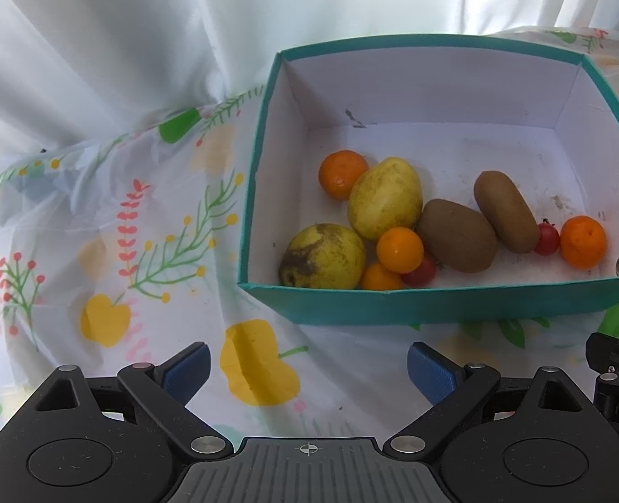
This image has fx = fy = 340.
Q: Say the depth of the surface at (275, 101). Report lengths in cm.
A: roughly 24.9 centimeters
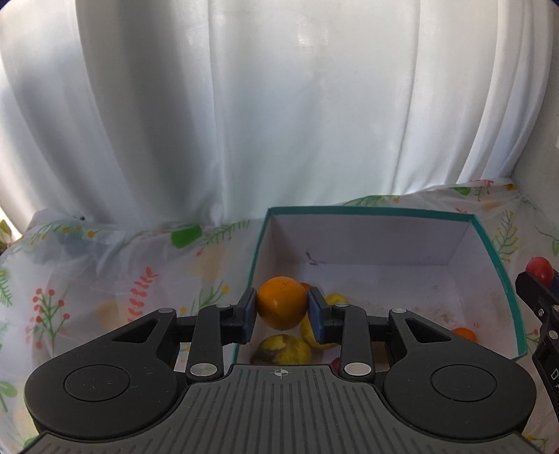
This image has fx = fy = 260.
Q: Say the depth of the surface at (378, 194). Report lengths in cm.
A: roughly 49.4 centimeters
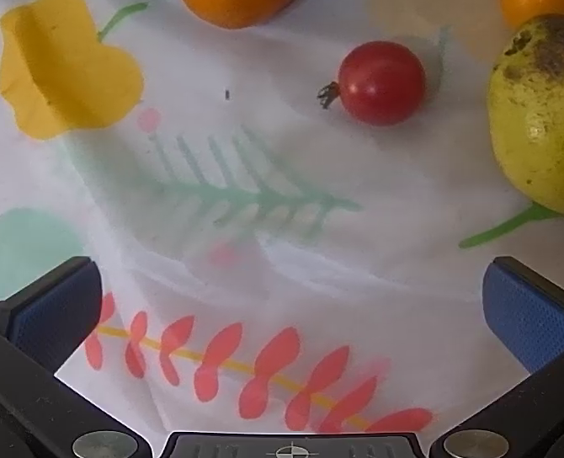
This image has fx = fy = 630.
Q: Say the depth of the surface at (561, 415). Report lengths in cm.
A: roughly 6.9 centimeters
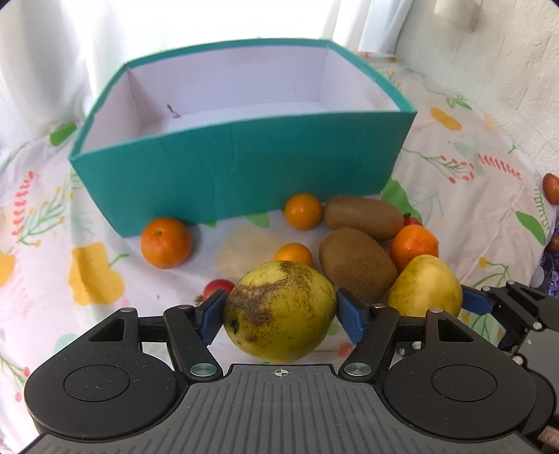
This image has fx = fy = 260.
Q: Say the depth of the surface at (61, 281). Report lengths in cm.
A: roughly 19.6 centimeters
